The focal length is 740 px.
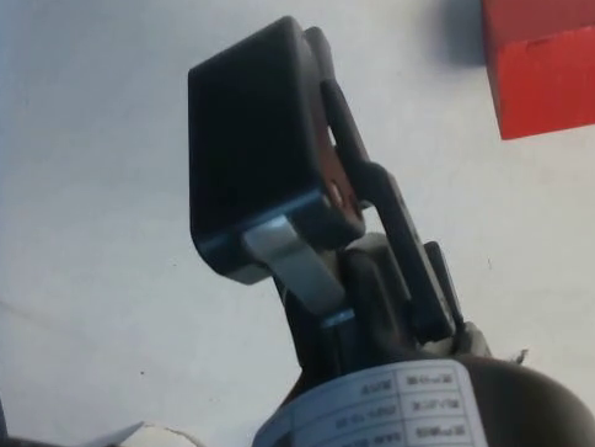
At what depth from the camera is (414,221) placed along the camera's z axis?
437 millimetres

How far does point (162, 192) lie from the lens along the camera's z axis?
1.380 ft

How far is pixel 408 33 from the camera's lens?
342 mm

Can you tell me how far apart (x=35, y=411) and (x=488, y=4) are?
50.2cm

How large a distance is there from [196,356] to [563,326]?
0.262 metres

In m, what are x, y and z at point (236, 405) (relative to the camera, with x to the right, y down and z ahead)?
(-0.051, 0.151, 0.614)

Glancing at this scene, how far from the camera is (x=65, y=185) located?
0.417 meters

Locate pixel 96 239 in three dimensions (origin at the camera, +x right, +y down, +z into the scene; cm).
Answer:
(-12.3, 1.0, 45.2)

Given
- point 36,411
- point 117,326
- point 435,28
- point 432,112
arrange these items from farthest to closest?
point 36,411 > point 117,326 > point 432,112 > point 435,28

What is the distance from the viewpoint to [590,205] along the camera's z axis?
16.77 inches

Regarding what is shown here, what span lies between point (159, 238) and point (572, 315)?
27.8 cm

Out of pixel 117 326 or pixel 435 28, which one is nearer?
pixel 435 28

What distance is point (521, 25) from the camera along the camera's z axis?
0.293 meters

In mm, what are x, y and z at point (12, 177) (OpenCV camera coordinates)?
(-158, -25, 412)

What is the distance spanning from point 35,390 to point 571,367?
418 millimetres

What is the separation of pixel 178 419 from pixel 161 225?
25.4cm

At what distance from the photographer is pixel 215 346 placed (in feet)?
1.788

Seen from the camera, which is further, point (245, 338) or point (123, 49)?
point (245, 338)

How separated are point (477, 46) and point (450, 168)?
7.7cm

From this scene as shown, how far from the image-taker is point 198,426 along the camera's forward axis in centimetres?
64.4

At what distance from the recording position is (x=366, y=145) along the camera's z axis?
0.392 meters

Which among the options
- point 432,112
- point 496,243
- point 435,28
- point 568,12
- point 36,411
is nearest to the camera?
point 568,12

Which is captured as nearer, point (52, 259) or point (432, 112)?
point (432, 112)
